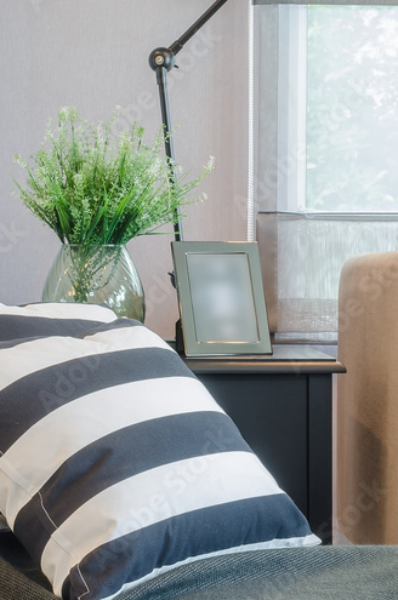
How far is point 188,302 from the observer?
197 cm

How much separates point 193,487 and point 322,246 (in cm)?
161

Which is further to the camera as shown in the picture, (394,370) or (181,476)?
(394,370)

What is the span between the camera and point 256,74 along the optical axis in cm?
269

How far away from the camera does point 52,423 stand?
116cm

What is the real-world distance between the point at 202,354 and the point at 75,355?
676mm

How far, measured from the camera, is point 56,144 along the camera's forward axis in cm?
203

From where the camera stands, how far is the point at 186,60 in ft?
8.89

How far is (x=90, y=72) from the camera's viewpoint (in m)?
2.67

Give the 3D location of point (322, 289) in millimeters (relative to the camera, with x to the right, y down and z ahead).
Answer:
(318, -28, 2670)

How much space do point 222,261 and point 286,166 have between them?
76 cm

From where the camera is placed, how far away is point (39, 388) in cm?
120

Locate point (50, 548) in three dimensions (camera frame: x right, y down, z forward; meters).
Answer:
(-0.16, 0.26, 1.08)

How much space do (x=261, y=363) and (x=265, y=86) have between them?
3.52 ft

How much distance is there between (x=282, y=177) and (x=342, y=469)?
86 centimetres

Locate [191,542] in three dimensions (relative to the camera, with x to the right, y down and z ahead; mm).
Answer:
(-9, 266, 1120)

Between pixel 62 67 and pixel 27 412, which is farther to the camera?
pixel 62 67

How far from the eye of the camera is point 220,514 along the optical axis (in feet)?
3.79

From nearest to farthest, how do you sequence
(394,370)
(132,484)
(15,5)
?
(132,484) < (394,370) < (15,5)

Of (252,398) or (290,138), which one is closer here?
(252,398)

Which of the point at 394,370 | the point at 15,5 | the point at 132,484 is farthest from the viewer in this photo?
the point at 15,5

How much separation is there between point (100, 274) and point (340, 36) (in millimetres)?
1160

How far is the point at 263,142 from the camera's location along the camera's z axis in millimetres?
2680
